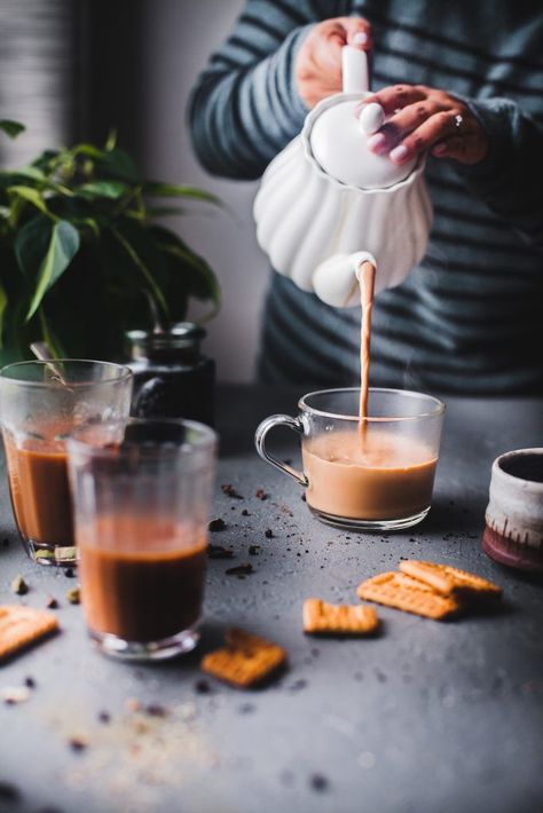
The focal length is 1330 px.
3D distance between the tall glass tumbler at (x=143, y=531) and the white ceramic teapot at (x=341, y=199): 29.5 cm.
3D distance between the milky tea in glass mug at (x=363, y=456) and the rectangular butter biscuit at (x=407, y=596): 12.4 cm.
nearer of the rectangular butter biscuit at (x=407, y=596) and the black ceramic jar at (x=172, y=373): The rectangular butter biscuit.
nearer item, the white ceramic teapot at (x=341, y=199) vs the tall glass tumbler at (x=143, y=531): The tall glass tumbler.
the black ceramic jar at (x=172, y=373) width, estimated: 6.9 cm.
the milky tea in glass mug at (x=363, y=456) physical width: 8.9 cm.
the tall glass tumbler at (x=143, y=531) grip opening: 6.6 cm.
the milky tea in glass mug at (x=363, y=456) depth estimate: 84.3 cm.
